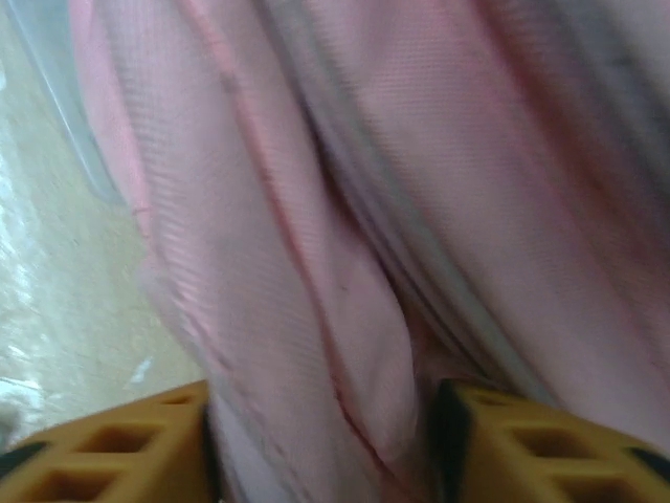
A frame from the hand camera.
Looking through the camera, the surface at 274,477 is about 7 cm away.
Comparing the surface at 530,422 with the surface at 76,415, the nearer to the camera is the surface at 530,422.
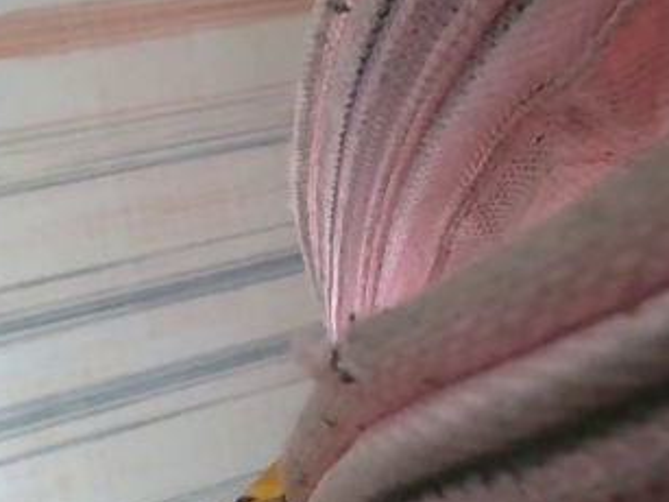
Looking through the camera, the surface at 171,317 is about 73 cm away.
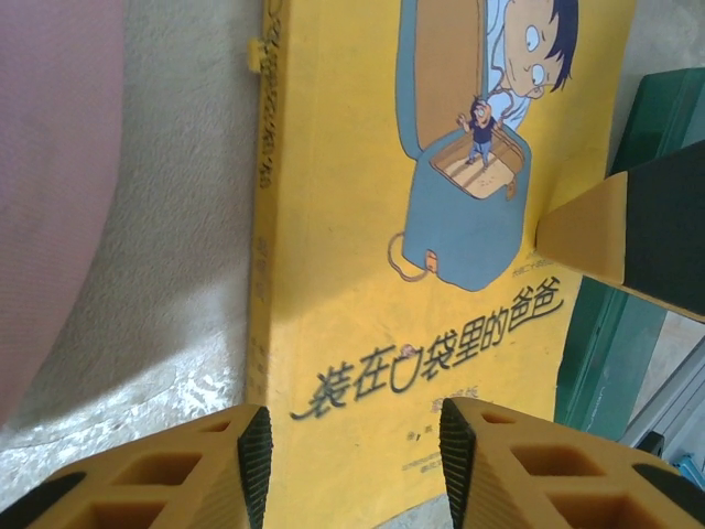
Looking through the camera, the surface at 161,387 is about 11 cm away.
